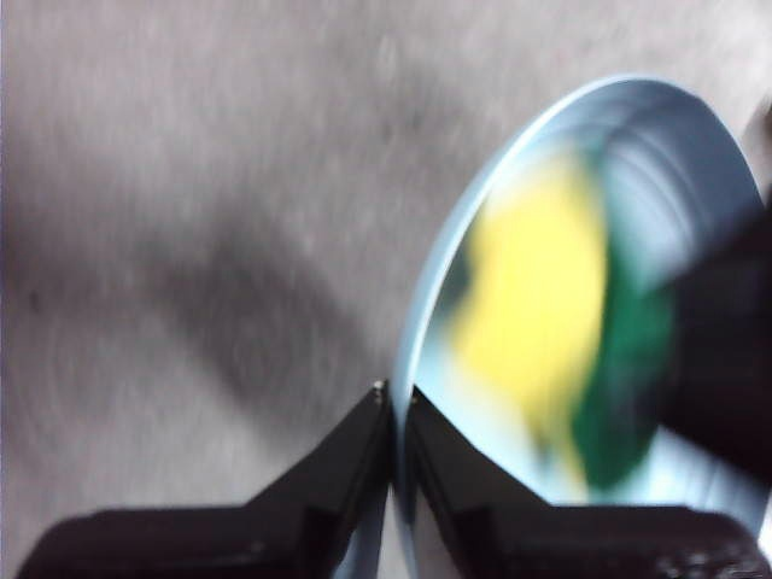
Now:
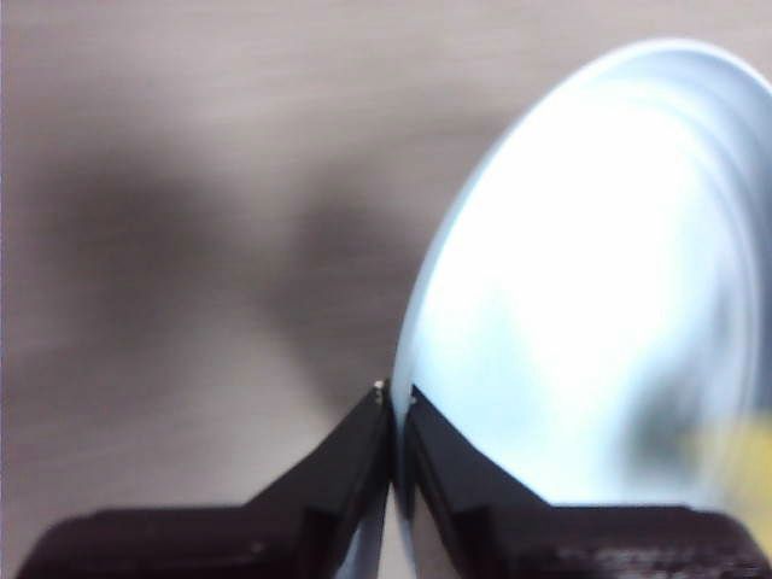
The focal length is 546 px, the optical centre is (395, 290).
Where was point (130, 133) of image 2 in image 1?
out of view
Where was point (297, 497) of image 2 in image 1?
on the gripper
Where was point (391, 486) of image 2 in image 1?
on the gripper
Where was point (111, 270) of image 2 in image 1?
out of view
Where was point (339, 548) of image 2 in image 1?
on the gripper
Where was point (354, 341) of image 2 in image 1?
[137, 310]
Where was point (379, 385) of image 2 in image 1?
on the gripper
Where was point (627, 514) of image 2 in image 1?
on the gripper
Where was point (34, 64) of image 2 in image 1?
out of view
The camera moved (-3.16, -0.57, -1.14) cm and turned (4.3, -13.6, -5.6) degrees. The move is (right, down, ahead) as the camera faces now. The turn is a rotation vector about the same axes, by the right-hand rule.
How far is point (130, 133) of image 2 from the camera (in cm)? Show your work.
Match in image 1: out of view, so can't triangulate
Depth ≈ 25.1 cm
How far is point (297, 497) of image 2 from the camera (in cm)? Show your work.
Match in image 1: it moves with the camera, so can't triangulate
Depth ≈ 8.0 cm
